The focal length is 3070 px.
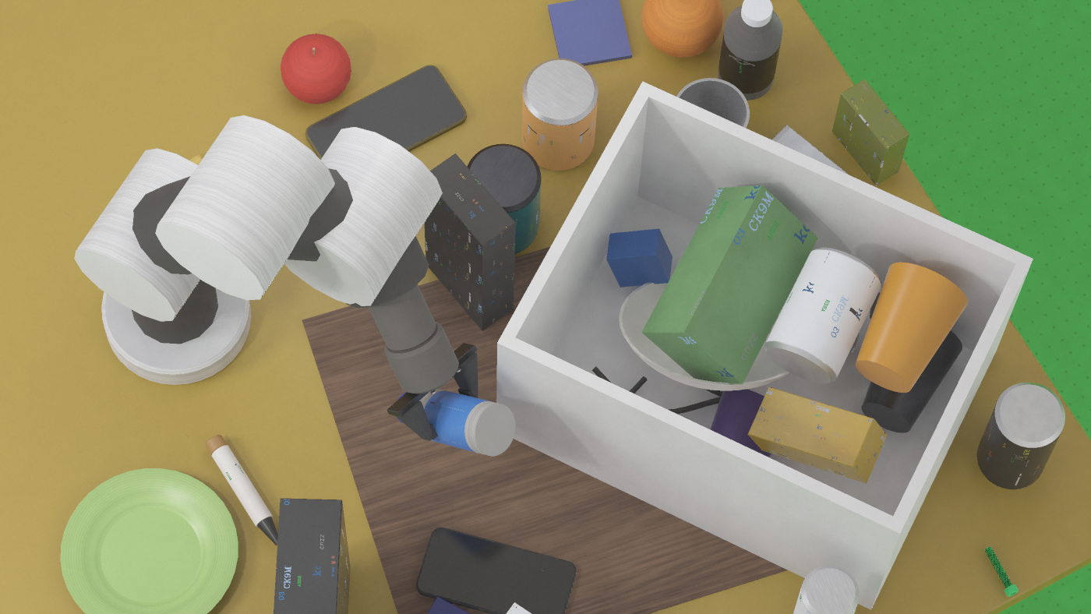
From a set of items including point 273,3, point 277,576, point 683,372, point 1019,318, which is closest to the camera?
point 277,576

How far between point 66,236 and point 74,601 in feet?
1.25

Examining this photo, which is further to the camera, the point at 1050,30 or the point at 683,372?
the point at 1050,30

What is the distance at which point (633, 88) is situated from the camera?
313.1 cm

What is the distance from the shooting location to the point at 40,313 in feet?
9.91

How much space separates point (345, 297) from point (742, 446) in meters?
0.38

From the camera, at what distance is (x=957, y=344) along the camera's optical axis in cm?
295.9

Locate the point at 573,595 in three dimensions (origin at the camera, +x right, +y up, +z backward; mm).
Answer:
(26, -274, -2912)

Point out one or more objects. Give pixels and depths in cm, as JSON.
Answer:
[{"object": "marker", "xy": [242, 486], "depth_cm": 293.2}, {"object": "bottle", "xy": [750, 47], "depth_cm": 303.2}]

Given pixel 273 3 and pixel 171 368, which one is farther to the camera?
pixel 273 3

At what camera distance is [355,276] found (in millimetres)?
2687

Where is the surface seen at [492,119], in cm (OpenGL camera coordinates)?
(-5.4, 19.0, -311.4)

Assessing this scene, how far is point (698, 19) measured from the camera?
308.4 centimetres

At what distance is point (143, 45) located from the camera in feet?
10.30

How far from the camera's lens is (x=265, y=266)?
2.62 meters

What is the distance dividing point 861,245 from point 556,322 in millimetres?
302

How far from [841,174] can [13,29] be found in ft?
2.91

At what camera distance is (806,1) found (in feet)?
13.63
